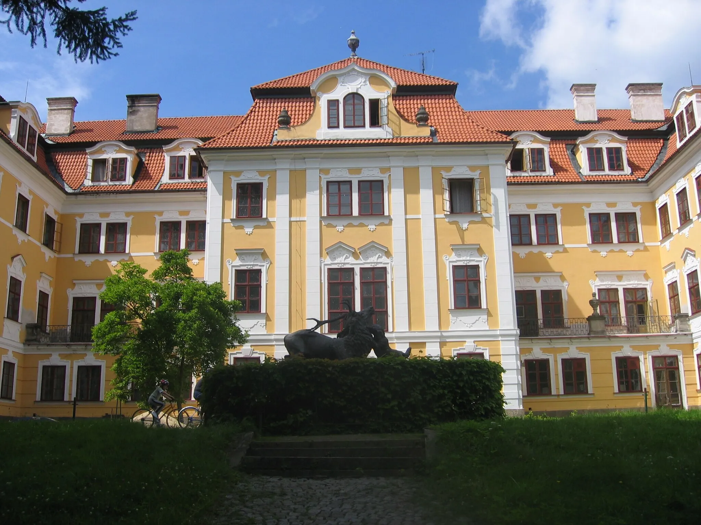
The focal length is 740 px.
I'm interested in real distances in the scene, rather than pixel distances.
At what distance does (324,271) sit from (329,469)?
1748cm

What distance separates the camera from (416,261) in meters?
30.1

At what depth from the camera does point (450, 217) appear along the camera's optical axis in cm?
3053

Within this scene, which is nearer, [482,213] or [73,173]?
[482,213]

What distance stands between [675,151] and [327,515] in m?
27.6

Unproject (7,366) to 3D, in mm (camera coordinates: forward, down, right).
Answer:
(30781, 4342, -14282)

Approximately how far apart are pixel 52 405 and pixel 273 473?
2274 centimetres

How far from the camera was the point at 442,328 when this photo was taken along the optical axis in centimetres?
2933

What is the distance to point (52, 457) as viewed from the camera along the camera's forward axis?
36.2 ft

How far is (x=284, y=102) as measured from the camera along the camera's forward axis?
109ft

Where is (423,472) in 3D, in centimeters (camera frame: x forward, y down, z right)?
(1241, 353, 123)

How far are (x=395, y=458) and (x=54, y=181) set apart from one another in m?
26.1

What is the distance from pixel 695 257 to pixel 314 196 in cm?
1617

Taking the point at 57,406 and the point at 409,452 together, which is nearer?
the point at 409,452

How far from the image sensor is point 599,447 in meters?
11.9

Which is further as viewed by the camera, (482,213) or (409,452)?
(482,213)

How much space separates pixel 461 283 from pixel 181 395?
39.5 ft

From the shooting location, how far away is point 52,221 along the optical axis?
113ft

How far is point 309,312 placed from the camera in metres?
29.5

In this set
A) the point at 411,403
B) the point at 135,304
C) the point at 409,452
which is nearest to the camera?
the point at 409,452

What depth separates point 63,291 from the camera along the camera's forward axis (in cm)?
3481

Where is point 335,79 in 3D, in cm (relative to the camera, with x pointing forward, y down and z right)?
(3203, -793, -63)

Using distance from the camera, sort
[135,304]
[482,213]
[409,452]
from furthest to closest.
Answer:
[482,213], [135,304], [409,452]
